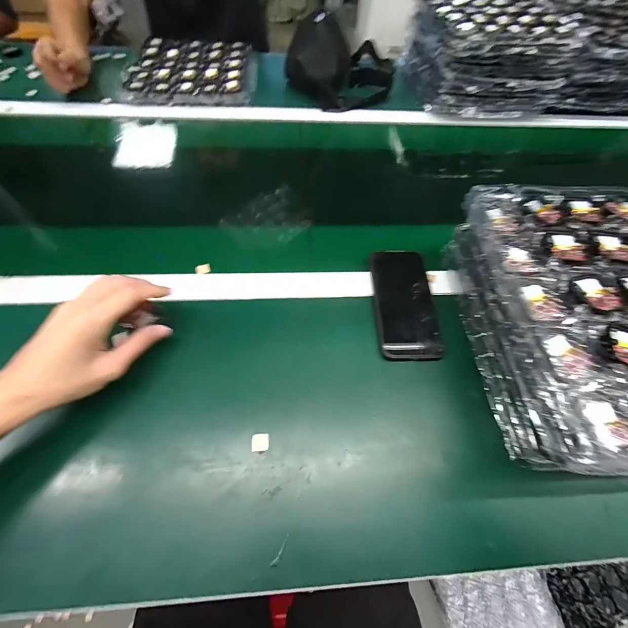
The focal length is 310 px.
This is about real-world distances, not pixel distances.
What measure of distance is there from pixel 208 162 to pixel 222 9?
16.75 inches

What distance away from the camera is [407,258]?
430mm

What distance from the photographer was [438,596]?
805 millimetres

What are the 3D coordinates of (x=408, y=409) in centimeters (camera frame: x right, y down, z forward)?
(11.8, 11.9, 38.6)

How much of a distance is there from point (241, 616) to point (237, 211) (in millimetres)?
1064

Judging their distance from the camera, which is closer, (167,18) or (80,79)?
(80,79)

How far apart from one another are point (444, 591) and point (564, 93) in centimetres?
122.2

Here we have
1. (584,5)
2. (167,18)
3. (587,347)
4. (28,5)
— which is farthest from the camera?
(28,5)

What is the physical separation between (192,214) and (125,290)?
3.426 ft

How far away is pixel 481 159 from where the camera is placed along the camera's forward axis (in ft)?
2.545

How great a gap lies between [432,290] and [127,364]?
0.378m

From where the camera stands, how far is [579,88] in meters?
0.678

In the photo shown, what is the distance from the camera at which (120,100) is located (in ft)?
2.022

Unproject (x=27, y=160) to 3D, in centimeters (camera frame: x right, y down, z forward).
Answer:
(-81.2, -43.4, 87.7)

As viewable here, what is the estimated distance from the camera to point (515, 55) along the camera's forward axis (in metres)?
0.609

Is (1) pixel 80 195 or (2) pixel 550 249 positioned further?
(1) pixel 80 195

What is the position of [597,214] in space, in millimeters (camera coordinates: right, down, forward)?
(325, -114, 354)

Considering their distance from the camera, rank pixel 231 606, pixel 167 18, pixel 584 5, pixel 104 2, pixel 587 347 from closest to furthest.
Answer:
pixel 587 347 < pixel 231 606 < pixel 584 5 < pixel 167 18 < pixel 104 2

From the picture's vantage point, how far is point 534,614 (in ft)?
2.523

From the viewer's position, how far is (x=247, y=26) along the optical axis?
90.7 cm

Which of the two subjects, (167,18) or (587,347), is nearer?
(587,347)

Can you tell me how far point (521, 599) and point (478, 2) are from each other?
1427 millimetres

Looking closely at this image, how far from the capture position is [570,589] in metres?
0.820
